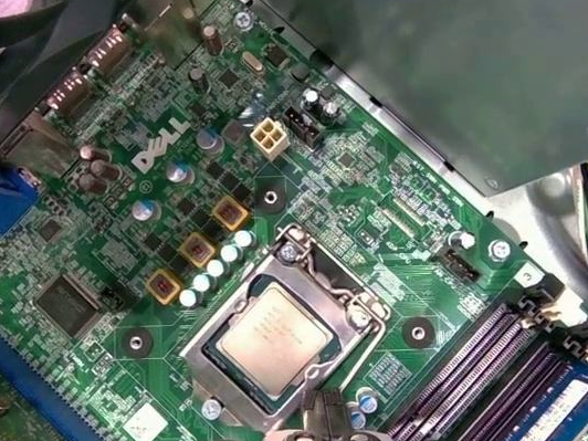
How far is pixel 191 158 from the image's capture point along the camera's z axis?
17.2 centimetres

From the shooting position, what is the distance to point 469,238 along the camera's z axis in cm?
15.4

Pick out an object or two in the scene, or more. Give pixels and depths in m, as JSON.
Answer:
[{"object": "metal-framed socket", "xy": [363, 315], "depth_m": 0.162}, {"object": "green motherboard", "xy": [77, 242], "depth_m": 0.170}]

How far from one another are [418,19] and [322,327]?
0.10m

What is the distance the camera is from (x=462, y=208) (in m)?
0.17

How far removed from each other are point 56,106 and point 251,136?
79 millimetres

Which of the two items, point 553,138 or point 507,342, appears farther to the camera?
point 507,342

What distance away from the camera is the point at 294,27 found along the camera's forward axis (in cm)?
18.2

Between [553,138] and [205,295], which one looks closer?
[553,138]

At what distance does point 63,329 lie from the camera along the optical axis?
0.17 metres

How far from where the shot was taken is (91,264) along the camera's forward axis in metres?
0.17

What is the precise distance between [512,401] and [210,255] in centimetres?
11.9

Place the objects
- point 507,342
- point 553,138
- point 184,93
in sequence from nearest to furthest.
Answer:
point 553,138 → point 507,342 → point 184,93

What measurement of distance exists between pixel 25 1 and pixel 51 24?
16 mm

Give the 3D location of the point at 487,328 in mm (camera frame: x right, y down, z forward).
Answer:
(70, 39, 156)

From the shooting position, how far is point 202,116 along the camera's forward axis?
0.571ft

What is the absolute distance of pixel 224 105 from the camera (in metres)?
0.17

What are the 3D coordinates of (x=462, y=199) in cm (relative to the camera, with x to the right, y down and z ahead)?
(6.4, -0.8, 16.6)
